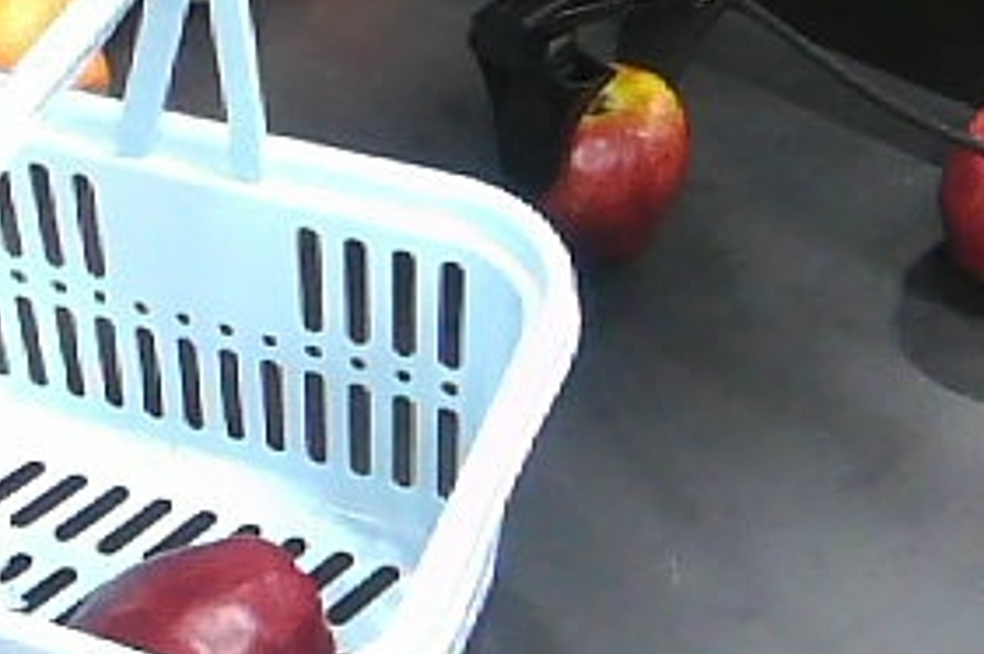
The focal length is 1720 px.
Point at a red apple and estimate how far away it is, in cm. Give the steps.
Pixel: (618, 183)
Edges: (580, 254), (667, 82)
Size in pixels = √((667 − 580)² + (254 − 82)²) = 193 px
True size ≈ 7.5 cm
Distance = focal length × true size / size in pixels = 1720 × 7.5 / 193 = 66.8 cm
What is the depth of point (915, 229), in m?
0.719
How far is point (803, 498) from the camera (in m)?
0.624
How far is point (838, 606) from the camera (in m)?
0.591
